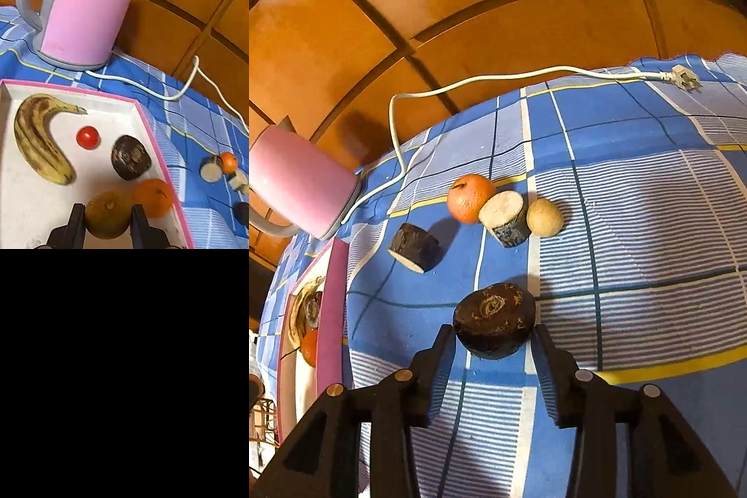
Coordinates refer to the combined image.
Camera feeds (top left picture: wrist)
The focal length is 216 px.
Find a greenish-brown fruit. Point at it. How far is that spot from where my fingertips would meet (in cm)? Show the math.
Where the fingertips would meet: pixel (106, 209), depth ≈ 13.1 cm
Greenish-brown fruit: pixel (107, 214), depth ≈ 10.6 cm
Forward = object depth − fingertip depth = 10.6 − 13.1 = -2.5 cm
Right of the fingertips ≈ 0.1 cm
Down from the fingertips ≈ -0.4 cm
Distance = √(forward² + right² + down²) = √((-2.5)² + 0.1² + (-0.4)²) = 2.5 cm
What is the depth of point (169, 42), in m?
0.445
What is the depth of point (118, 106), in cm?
28.9
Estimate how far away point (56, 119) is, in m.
0.253
